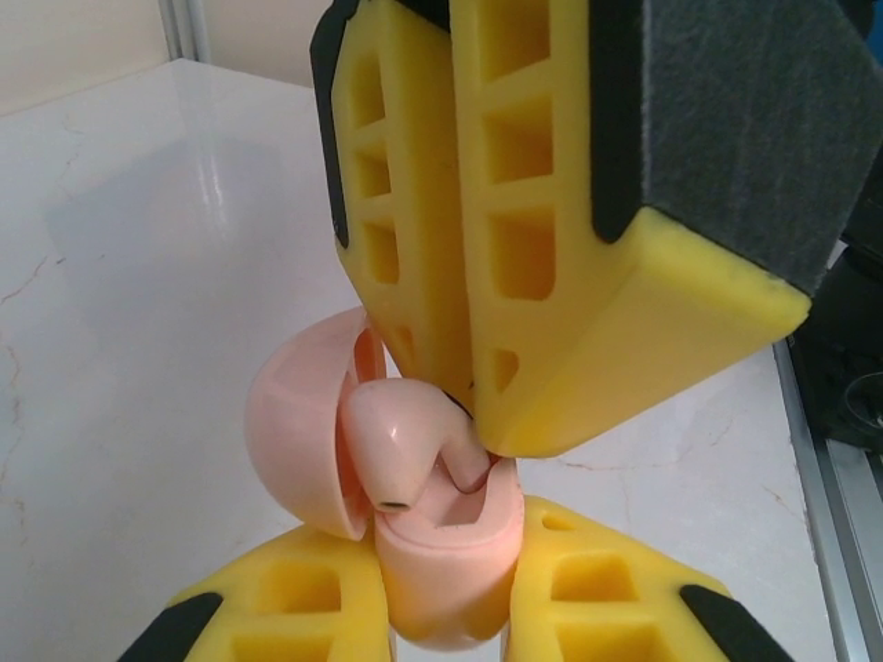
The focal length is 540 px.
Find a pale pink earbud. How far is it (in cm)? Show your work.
Pixel: (400, 424)
Edge pixels: (398, 377), (426, 481)
Span in the image = sqrt((426 - 398)**2 + (481 - 377)**2) = 108 px
True span ~ 1.3 cm
Distance from the camera = focal length * true span / span in the image = 540 * 1.3 / 108 = 6.5 cm
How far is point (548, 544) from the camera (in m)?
0.071
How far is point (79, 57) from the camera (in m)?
0.613
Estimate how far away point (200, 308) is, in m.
0.343
